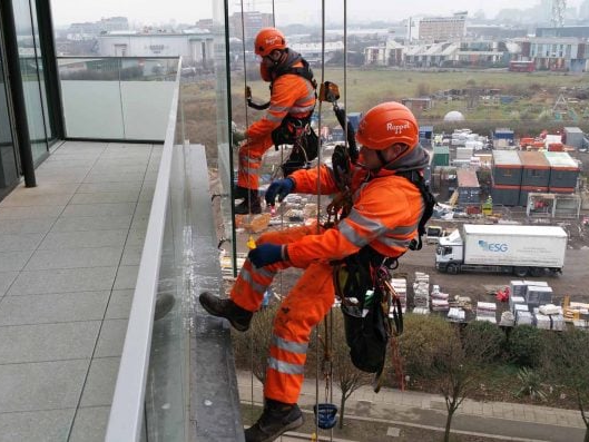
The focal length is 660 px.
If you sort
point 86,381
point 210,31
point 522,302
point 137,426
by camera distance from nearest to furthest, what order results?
1. point 137,426
2. point 86,381
3. point 210,31
4. point 522,302

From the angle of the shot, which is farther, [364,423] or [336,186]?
[364,423]

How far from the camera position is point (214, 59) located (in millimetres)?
6511

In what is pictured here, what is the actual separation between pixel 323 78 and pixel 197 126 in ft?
18.1

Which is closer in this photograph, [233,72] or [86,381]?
[86,381]

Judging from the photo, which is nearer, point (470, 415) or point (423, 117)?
point (470, 415)

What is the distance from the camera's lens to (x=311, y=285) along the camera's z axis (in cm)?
361

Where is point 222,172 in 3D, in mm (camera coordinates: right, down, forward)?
(-729, -493, 6611)

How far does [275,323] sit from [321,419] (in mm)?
1278

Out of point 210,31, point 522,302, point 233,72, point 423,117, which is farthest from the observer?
point 423,117

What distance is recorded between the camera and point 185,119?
8.44 meters

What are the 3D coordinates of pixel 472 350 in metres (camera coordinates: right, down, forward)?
(7.48, 5.43, 28.00)

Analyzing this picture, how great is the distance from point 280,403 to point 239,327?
0.67 m

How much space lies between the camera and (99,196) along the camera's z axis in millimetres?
7387

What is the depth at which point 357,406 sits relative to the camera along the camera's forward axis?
26749 millimetres

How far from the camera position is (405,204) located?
3.33m

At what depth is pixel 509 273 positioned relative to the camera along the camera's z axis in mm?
47227

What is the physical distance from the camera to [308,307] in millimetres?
3546

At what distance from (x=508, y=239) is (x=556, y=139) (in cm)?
1377

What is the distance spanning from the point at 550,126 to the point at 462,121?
38.0 ft

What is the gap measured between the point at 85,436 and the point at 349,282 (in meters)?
1.53

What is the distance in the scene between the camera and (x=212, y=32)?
22.8 ft

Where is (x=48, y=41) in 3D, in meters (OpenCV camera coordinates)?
(-3.61, -2.63, 9.54)
